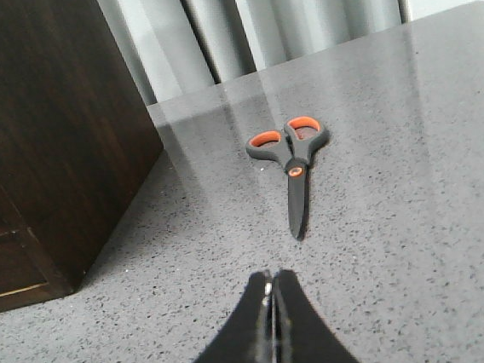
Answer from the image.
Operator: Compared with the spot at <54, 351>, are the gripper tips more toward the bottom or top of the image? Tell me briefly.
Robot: The gripper tips are closer to the top edge than the spot at <54, 351>.
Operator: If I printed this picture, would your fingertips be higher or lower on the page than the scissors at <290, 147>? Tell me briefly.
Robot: In the picture, the fingertips appear lower than the scissors at <290, 147>.
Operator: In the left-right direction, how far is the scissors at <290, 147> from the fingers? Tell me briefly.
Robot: 0.9 in right to line up with the scissors at <290, 147>.
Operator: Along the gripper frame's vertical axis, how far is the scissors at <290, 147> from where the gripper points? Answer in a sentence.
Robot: The up/down offset of the scissors at <290, 147> from the tool axis, in the gripper's own frame, is 1.2 in down.
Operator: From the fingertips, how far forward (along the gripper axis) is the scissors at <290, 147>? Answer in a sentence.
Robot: The scissors at <290, 147> are 11.1 in ahead.
